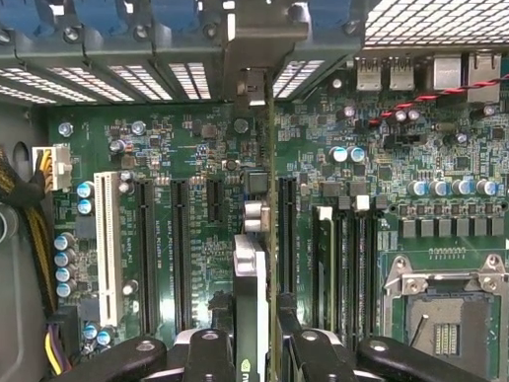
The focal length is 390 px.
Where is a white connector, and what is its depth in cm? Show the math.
Location: (61, 162)
Endpoints: (52, 146), (52, 190)
Span in the image = 190 - 146 = 44 px
Physical span ≈ 2.3 cm
Depth = focal length * physical span / span in the image = 390 * 2.3 / 44 = 20.4 cm
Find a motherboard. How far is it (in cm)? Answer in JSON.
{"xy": [397, 214], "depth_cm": 22.7}
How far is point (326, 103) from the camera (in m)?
0.223
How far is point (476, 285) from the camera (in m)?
0.228
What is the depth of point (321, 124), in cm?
22.4
